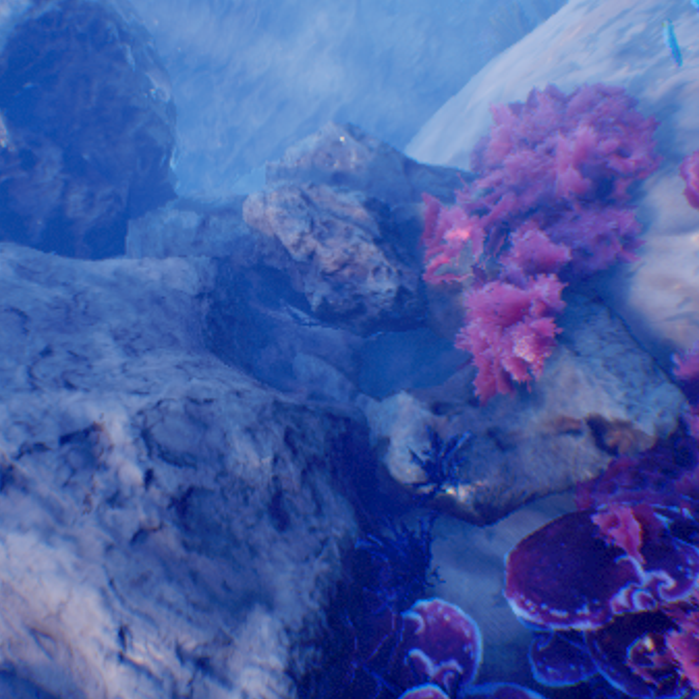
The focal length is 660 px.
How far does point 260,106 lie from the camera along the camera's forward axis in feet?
49.9

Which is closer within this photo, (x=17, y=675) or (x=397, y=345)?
(x=17, y=675)

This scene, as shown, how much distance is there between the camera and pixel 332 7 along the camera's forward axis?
14.8 m

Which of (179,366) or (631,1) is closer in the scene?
(179,366)

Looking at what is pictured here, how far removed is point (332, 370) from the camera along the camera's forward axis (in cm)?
778

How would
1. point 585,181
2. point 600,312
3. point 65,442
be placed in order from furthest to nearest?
point 585,181 → point 600,312 → point 65,442

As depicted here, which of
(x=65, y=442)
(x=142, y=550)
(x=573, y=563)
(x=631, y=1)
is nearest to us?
(x=573, y=563)

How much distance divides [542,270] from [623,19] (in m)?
5.42

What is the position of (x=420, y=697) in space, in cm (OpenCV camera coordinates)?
(35, 195, 398)

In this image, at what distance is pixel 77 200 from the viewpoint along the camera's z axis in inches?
329

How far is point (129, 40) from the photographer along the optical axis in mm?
9257

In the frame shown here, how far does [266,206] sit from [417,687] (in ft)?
17.7

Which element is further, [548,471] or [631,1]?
[631,1]

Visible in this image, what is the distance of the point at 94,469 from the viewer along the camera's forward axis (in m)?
5.32

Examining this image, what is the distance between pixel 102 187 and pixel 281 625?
6.44m

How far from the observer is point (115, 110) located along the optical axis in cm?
895

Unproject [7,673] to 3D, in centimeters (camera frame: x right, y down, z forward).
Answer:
(-288, 271, 532)

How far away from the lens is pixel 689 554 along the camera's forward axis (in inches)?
158

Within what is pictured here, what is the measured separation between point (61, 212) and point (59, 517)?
476cm

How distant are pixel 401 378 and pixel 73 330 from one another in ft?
11.6

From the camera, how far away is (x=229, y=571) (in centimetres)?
513

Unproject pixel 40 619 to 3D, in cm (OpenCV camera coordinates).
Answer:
(-240, 208, 491)

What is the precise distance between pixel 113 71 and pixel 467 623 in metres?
8.15
